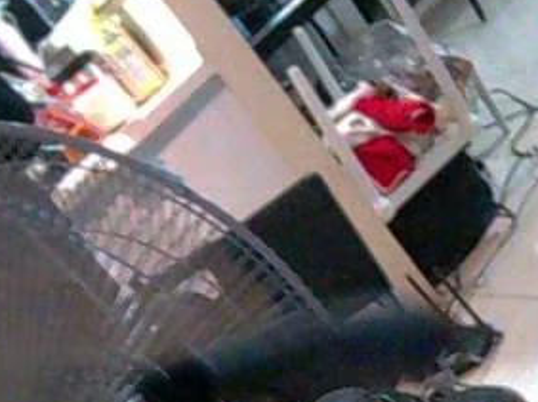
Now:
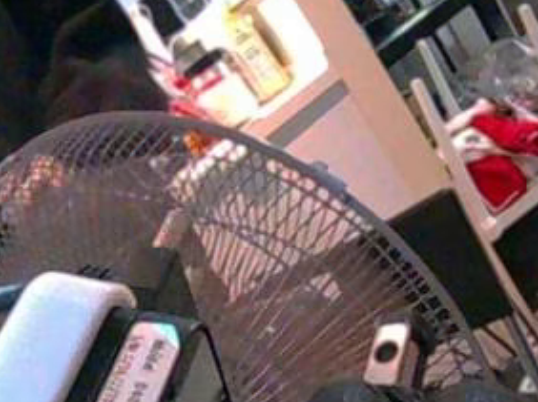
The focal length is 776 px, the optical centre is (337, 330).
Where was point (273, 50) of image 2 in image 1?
[145, 49]
